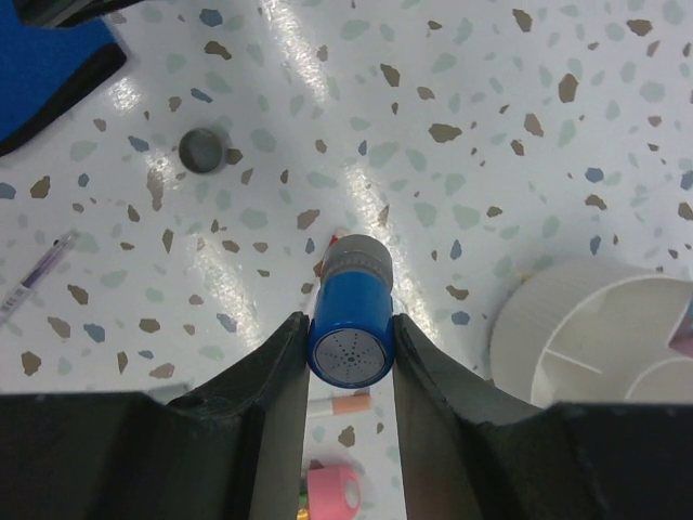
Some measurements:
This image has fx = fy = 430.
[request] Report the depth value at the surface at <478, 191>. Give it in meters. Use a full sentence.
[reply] By my estimate, the surface at <478, 191> is 0.336 meters from the camera.
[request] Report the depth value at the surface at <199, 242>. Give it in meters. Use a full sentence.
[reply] By my estimate, the surface at <199, 242> is 0.326 meters from the camera.
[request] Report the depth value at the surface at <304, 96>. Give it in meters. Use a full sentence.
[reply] By my estimate, the surface at <304, 96> is 0.314 meters from the camera.
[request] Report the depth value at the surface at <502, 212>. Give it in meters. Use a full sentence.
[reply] By my estimate, the surface at <502, 212> is 0.341 meters from the camera.
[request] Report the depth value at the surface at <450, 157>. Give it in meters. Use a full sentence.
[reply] By my estimate, the surface at <450, 157> is 0.330 meters from the camera.
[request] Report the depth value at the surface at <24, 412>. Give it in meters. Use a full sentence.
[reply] By my estimate, the surface at <24, 412> is 0.034 meters from the camera.
